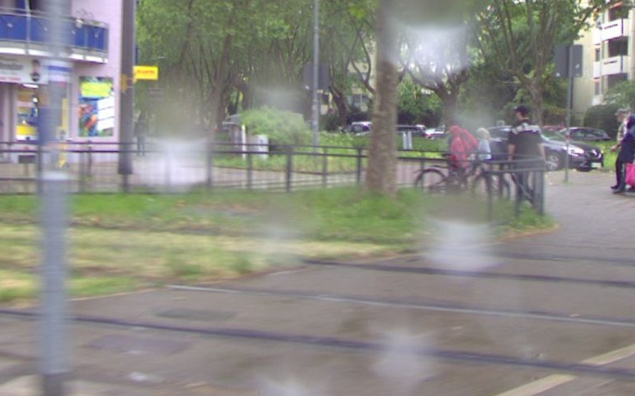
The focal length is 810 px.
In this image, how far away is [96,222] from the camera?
11523 millimetres

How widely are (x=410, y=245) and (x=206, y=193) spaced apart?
14.8 feet

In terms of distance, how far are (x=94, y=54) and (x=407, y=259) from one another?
775 inches

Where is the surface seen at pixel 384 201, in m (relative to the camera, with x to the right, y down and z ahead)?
(0.98, 0.03, 12.22)

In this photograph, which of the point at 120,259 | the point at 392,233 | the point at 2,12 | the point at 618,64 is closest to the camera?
the point at 120,259

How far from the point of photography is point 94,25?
2608 centimetres

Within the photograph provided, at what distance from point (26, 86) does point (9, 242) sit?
57.5 feet

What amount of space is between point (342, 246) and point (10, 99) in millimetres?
18391

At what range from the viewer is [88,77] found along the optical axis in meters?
26.6

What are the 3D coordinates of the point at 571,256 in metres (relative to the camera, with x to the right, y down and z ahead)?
(2.87, 0.63, 9.55)

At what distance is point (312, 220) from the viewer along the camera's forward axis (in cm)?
1126

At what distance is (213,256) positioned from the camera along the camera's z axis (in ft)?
27.0

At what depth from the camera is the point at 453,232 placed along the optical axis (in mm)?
10774

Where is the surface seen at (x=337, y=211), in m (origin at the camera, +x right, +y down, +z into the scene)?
(0.27, 0.19, 11.99)

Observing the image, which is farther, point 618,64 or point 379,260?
point 618,64

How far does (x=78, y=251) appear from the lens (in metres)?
8.74

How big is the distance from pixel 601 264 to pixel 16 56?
20.1m

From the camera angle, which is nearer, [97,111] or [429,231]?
[429,231]

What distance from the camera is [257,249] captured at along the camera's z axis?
9.07 m

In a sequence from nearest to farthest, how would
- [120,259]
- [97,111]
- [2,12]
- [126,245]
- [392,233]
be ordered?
[120,259]
[126,245]
[392,233]
[2,12]
[97,111]

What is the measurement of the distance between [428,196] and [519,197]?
140 centimetres

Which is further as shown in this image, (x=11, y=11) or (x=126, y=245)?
(x=11, y=11)

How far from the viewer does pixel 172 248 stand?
8.38m
